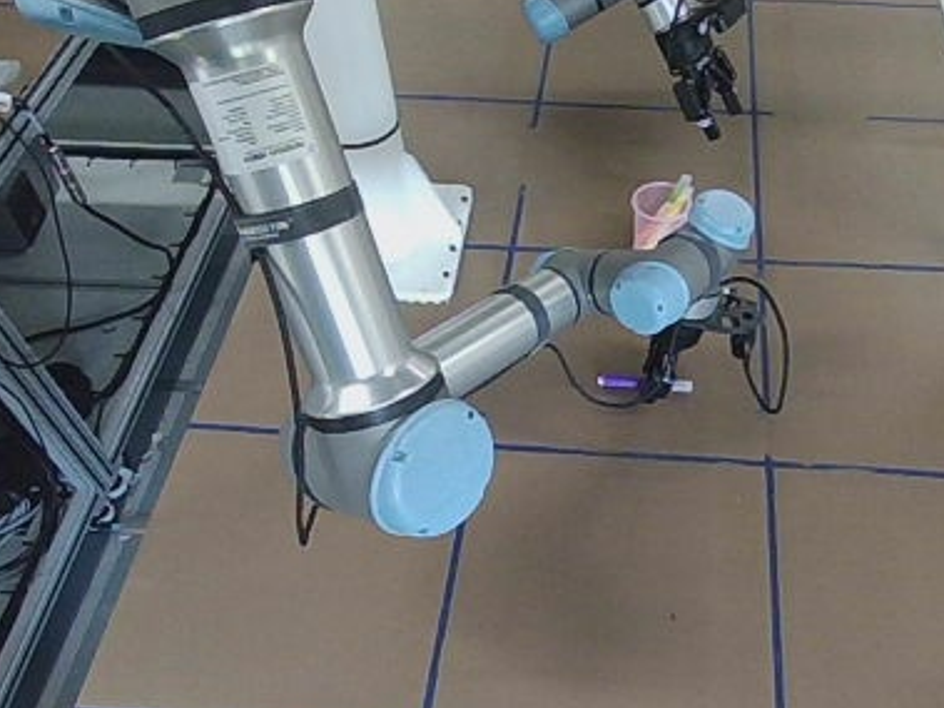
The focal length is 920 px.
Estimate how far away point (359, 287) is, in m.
0.69
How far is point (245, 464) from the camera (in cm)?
122.9
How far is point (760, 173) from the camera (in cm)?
159.6
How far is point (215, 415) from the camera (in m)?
1.28
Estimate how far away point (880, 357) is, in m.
1.35
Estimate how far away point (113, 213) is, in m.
2.60
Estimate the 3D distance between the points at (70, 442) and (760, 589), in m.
1.62
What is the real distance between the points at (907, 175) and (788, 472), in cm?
68.8
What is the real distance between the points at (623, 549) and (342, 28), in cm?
73.6
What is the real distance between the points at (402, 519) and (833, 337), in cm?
85.4
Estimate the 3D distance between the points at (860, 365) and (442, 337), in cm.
67.3
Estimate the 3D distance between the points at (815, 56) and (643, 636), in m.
1.30
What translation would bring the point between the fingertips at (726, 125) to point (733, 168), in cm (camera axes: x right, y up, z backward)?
3.6, -1.1, -16.3
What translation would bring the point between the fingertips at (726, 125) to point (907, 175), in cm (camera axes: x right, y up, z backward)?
33.5, -3.0, -14.7
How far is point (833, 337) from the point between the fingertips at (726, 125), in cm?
38.1
